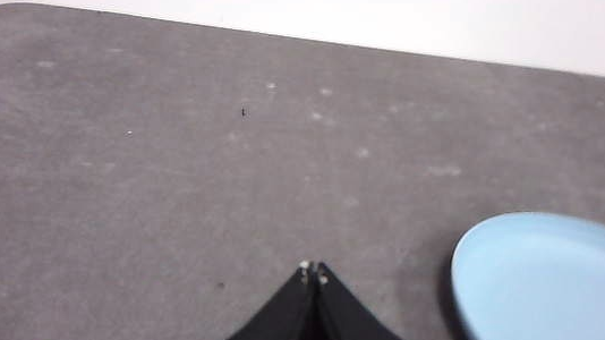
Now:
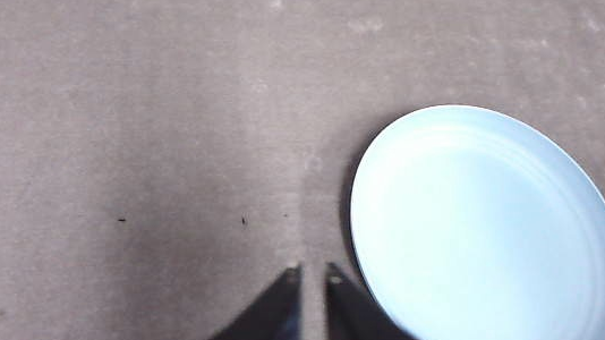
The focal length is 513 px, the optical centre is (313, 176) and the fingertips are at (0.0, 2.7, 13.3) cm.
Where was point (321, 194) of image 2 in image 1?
[417, 284]
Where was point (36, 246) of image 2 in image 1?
[137, 298]
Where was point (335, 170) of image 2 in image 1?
[429, 267]
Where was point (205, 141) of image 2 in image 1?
[301, 234]
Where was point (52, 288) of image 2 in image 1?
[146, 333]
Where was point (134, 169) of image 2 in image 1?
[235, 249]
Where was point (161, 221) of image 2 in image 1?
[258, 290]
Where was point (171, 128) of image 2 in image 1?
[271, 223]
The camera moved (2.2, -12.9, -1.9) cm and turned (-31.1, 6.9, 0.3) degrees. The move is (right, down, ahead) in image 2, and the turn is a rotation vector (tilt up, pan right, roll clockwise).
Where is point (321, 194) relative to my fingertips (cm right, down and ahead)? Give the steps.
Same point in image 1: (417, 284)
Lens distortion: small
With the camera's turn undone = (417, 284) rotated by (31.1, -6.9, -0.3) degrees = (355, -3)
Parallax in y = -3 - 194 = -197 px
Pixels from centre = -3 - 176 = -179 px
Depth = (focal length * move down - pixels from centre * move ahead) / parallax = (513 * (-12.9) - (-179) * (-1.9)) / (-197) = (-6617.7 - 340.1) / (-197) = -6957.8 / (-197) = 35.3 cm
Right of the camera = (x - centre x) * depth / focal length = (321 - 313) * 35.3 / 513 = 0.6 cm
Down from the camera = (y - centre y) * depth / focal length = (194 - 176) * 35.3 / 513 = 1.2 cm
Offset = (right, down, depth) - fingertips = (0.6, 1.2, 35.3) - (0.0, 2.7, 13.3) = (0.6, -1.5, 22.0) cm
Between the fingers? no
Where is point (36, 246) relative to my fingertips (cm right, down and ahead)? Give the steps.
Same point in image 1: (137, 298)
Lens distortion: small
With the camera's turn undone = (137, 298) rotated by (31.1, -6.9, -0.3) degrees = (59, 12)
Parallax in y = 12 - 246 = -234 px
Pixels from centre = 12 - 176 = -164 px
Depth = (focal length * move down - pixels from centre * move ahead) / parallax = (513 * (-12.9) - (-164) * (-1.9)) / (-234) = (-6617.7 - 311.6) / (-234) = -6929.3 / (-234) = 29.6 cm
Right of the camera: about -15.8 cm
Down from the camera: about 4.0 cm
Offset = (right, down, depth) - fingertips = (-15.8, 4.0, 29.6) - (0.0, 2.7, 13.3) = (-15.8, 1.3, 16.3) cm
Between the fingers? no
